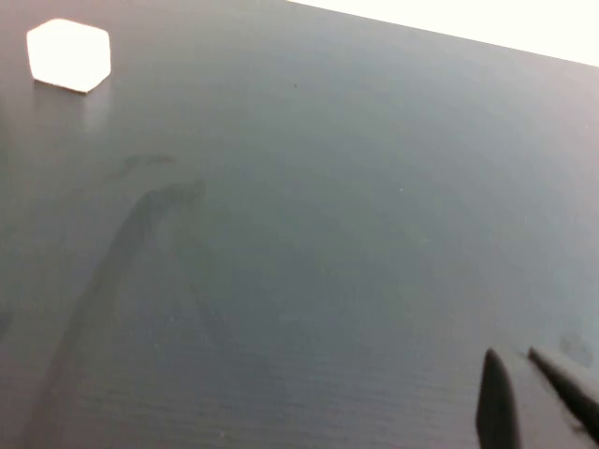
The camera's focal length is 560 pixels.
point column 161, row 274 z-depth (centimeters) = 23.3
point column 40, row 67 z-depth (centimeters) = 32.0
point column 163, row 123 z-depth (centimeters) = 31.8
